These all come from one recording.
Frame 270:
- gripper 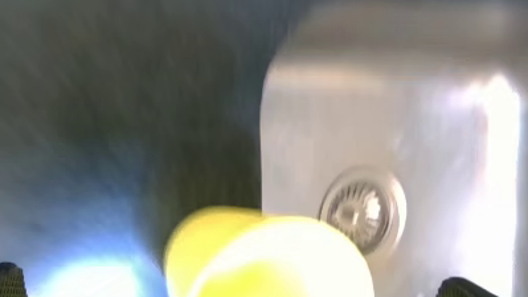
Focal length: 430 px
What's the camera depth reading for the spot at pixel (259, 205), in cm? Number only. 24.6
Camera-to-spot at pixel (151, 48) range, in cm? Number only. 21.6
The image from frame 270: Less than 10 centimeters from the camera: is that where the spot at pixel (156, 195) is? no
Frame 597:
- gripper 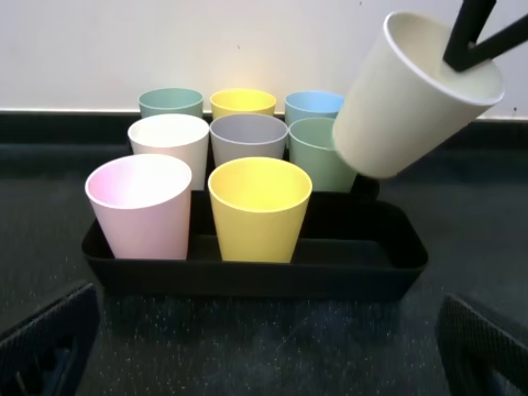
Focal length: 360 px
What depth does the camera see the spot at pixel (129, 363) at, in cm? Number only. 22.9
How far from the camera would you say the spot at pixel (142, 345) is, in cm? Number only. 24.1
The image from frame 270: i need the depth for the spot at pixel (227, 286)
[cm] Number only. 22.0
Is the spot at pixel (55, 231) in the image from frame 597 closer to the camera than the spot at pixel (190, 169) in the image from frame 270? no
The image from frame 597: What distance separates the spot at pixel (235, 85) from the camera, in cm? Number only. 45.8
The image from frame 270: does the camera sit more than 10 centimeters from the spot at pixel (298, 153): yes
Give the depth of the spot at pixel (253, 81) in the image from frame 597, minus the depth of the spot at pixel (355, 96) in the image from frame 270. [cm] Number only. 17.5
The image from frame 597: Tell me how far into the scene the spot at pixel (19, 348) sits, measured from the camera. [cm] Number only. 7.4
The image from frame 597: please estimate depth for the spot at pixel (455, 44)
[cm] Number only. 21.1
